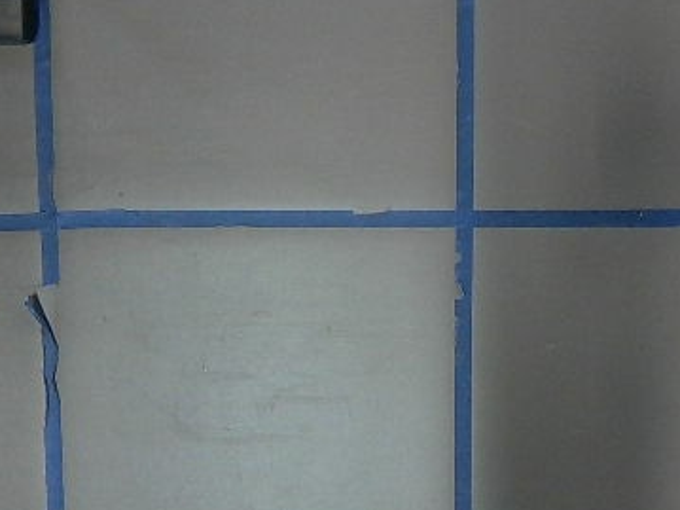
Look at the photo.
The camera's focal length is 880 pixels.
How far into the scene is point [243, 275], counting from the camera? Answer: approximately 51.8 centimetres
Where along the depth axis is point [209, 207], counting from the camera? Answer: approximately 51.8 centimetres
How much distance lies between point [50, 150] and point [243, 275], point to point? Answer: approximately 13.2 centimetres
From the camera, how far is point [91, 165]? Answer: approximately 52.4 centimetres
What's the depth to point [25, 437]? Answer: approximately 54.0 centimetres
